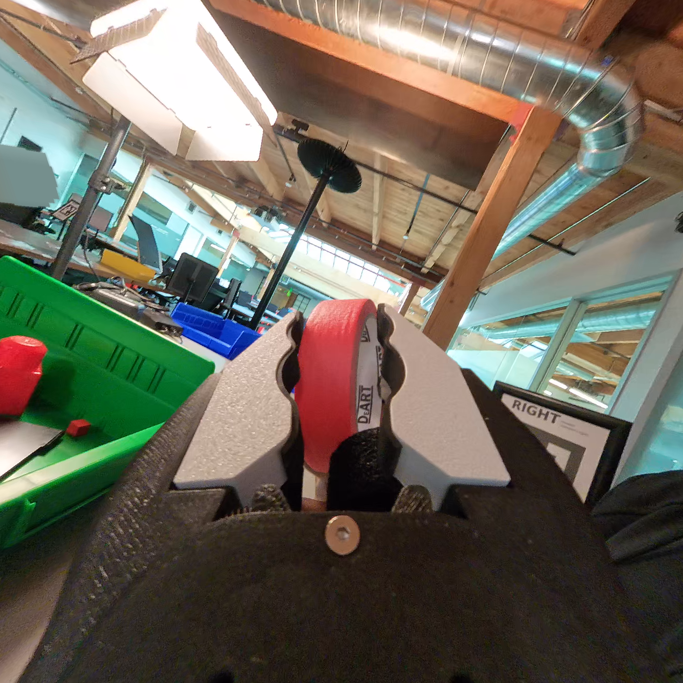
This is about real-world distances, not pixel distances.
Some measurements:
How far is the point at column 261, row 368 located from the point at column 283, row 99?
3059 mm.
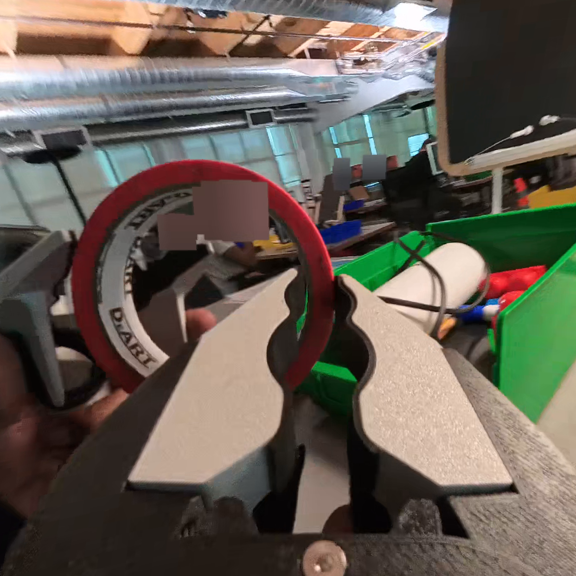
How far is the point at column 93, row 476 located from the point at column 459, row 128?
700 mm.
